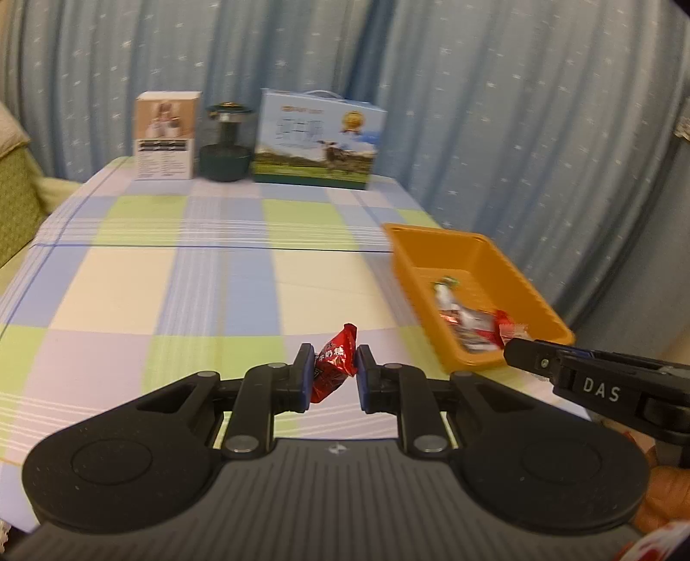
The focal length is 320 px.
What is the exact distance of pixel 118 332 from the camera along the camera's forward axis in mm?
296

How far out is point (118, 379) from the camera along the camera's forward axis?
25.3cm

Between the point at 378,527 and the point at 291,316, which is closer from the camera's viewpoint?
the point at 378,527

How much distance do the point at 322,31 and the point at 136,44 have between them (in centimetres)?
62.4

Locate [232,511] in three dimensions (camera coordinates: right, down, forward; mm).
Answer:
(-17, 39, 41)

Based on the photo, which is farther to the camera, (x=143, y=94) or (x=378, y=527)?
(x=143, y=94)

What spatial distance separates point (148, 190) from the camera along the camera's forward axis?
56.2 cm

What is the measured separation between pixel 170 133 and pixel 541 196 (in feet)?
3.800

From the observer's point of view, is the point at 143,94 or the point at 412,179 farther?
the point at 412,179

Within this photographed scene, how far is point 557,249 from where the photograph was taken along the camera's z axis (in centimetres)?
99.5

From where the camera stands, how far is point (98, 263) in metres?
0.368

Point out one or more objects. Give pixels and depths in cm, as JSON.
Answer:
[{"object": "white carton", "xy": [166, 136], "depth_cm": 56.2}, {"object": "blue starred curtain", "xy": [496, 86], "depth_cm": 74.8}, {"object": "checked worktop", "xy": [181, 276], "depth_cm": 39.3}, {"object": "red-wrapped candy", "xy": [332, 367], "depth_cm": 14.0}, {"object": "dark jar", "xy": [227, 147], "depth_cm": 63.6}]

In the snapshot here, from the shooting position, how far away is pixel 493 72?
2.373 feet

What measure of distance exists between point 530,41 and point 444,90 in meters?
0.341

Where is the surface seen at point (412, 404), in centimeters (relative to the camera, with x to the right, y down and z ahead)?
(2.0, 3.4, 7.7)

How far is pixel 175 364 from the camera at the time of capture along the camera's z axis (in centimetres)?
28.9

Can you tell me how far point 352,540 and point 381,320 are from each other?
0.378 m

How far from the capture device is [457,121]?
0.833 metres
